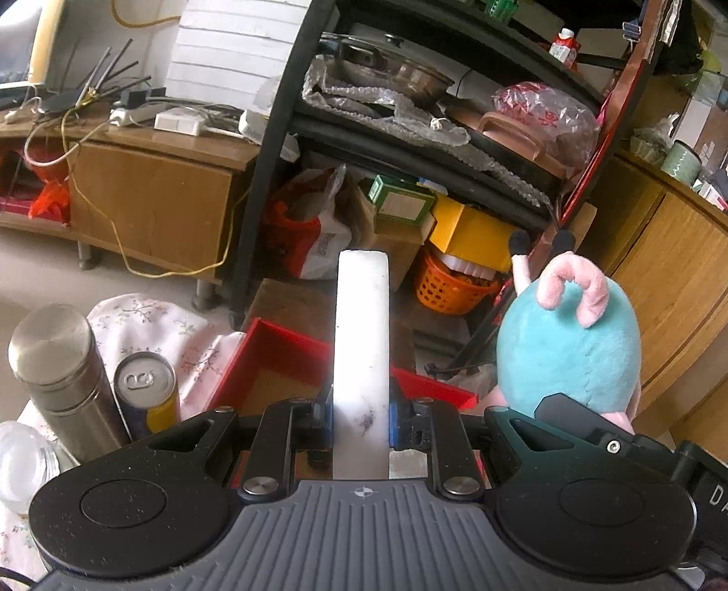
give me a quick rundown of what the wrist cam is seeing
A black gripper is holding a white block upright over a table with a floral cloth, with a red-sided box just beyond it. Cans and a jar sit on the left and a plush toy is on the right. Behind is a cluttered room with a black shelf rack and wooden cabinets.
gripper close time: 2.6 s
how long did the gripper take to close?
2.6 s
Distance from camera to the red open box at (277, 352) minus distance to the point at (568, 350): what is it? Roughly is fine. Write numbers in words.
Two hundred seventy-four millimetres
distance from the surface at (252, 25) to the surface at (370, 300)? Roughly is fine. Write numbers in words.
Eight hundred sixty-seven millimetres
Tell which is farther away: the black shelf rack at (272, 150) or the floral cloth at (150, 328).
The black shelf rack
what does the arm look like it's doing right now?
probably putting a held item into a box
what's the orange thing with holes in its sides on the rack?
It's an orange plastic basket.
